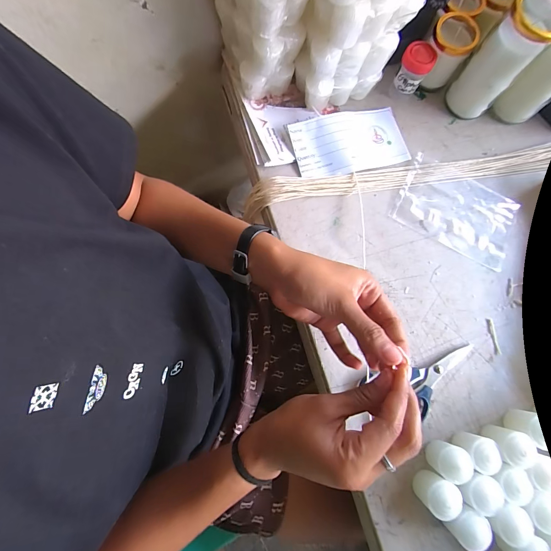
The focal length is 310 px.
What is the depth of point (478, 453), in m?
0.349
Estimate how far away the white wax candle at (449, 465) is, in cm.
36.1
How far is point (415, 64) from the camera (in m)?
0.431
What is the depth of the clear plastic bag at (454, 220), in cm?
45.2
